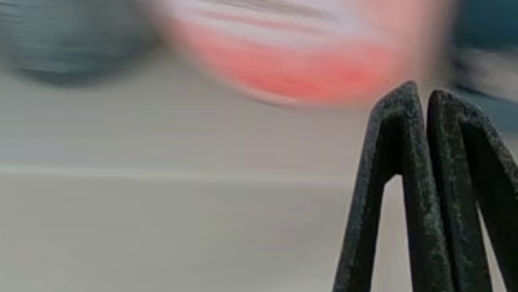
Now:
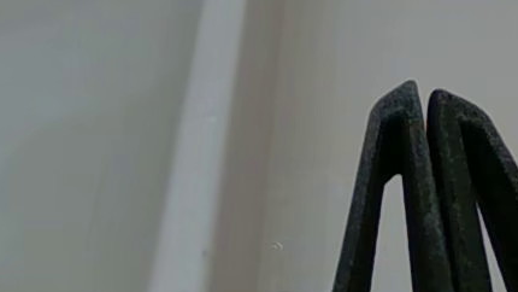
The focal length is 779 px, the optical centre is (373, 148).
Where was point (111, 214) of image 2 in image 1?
out of view
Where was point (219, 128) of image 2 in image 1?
out of view
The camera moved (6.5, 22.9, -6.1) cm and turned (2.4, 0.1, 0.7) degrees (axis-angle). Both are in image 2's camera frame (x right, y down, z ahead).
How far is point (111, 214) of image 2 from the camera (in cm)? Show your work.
Match in image 1: out of view, so can't triangulate
Estimated depth ~ 30.8 cm
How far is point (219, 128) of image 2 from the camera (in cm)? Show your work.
Match in image 1: out of view, so can't triangulate
Estimated depth ~ 24.2 cm
